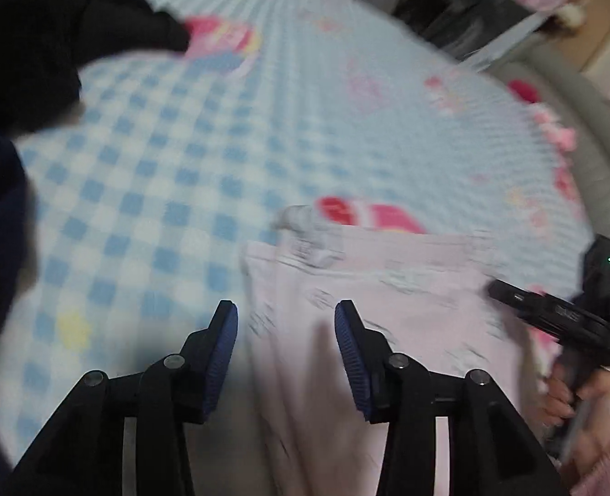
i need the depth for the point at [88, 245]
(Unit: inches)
4.6in

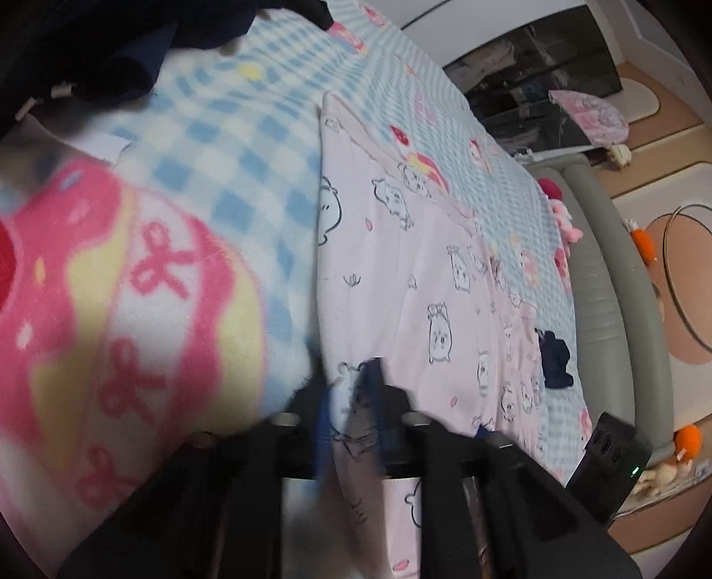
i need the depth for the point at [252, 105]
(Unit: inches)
4.9in

